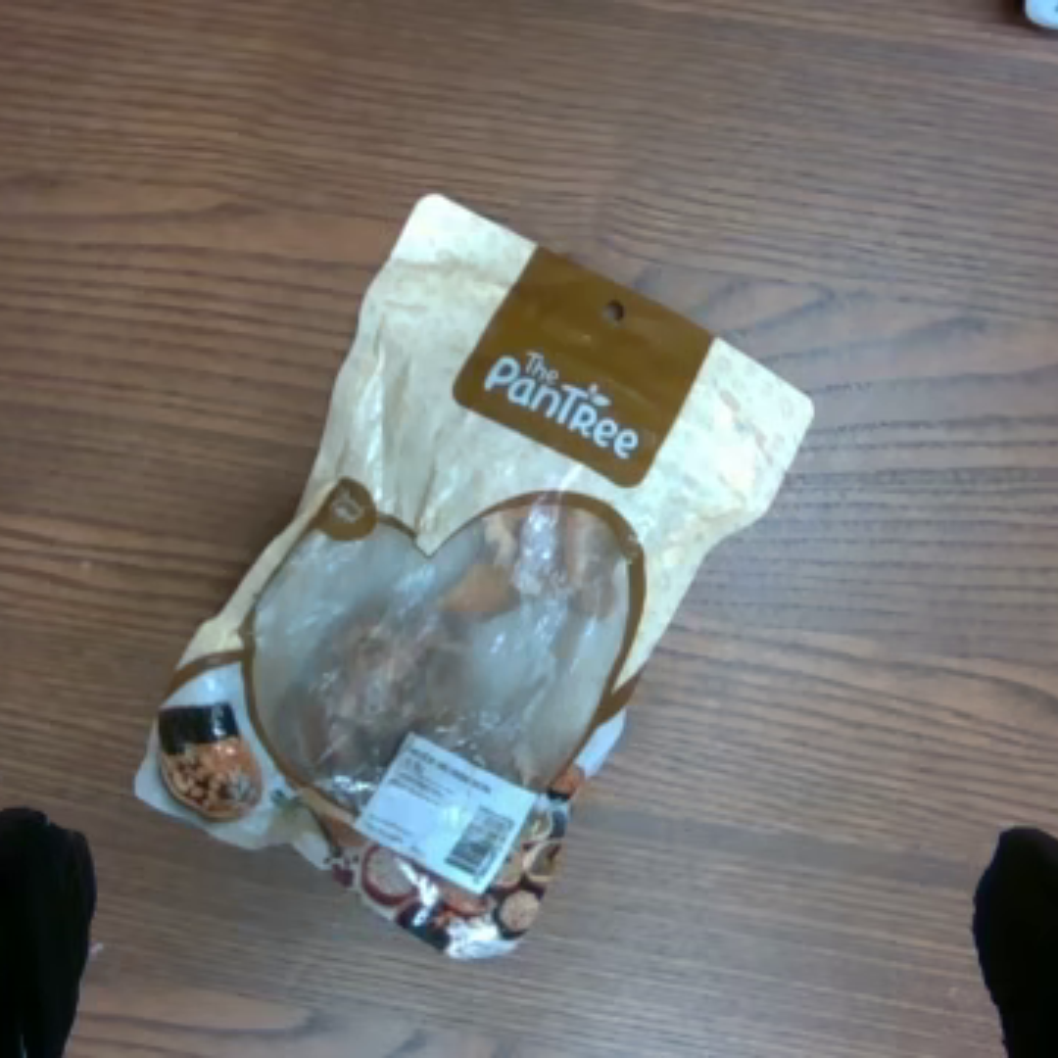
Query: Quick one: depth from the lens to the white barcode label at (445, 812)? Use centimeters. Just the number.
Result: 30.8
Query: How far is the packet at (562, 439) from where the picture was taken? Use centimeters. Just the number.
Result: 30.6
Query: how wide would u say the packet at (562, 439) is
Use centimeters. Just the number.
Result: 12.9
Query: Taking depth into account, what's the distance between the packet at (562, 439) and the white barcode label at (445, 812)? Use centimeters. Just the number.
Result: 12.6
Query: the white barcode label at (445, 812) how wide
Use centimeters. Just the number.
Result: 4.8
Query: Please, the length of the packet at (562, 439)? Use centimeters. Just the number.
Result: 21.7
